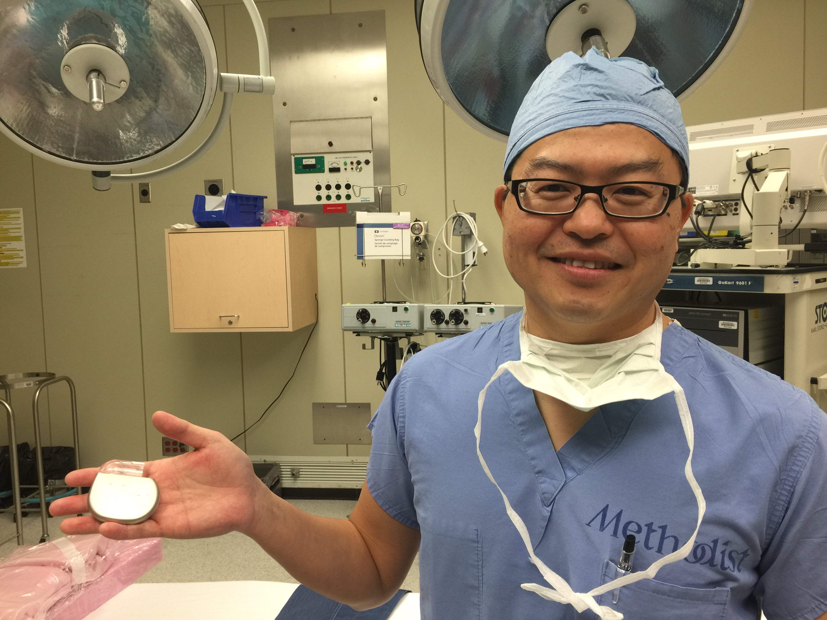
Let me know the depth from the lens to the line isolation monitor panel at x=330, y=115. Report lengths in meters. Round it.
Approximately 1.99 m.
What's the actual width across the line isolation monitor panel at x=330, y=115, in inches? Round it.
I'd put it at 13 in.
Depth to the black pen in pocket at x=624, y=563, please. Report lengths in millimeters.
610 mm or so.
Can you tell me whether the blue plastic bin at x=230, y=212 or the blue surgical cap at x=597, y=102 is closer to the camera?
The blue surgical cap is closest.
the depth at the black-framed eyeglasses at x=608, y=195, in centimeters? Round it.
It's roughly 61 cm from the lens.
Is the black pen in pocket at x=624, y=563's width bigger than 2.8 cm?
No.
